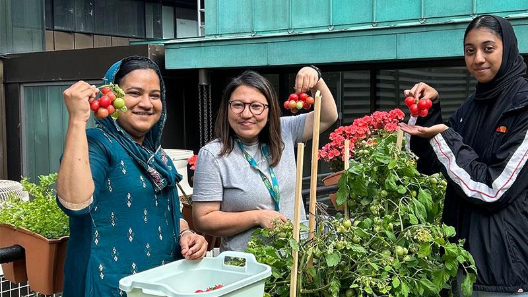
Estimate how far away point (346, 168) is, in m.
2.50
